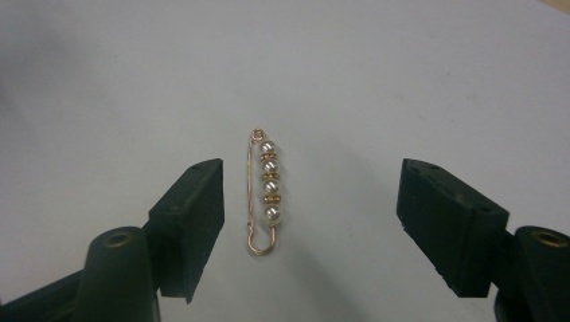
The distance from the camera to the spot at [534, 220] is 6.3 inches.
Between the spot at [30, 140] and the spot at [494, 264], the distance is 9.5 inches.
The actual distance between the spot at [425, 274] and the spot at [94, 61] is close to 10.2 inches.
The spot at [82, 103] appears at a camera distance of 7.8 inches.
The spot at [30, 140] is at a depth of 7.2 inches.
Relative to the camera, the spot at [436, 87] sits at a depth of 8.1 inches.
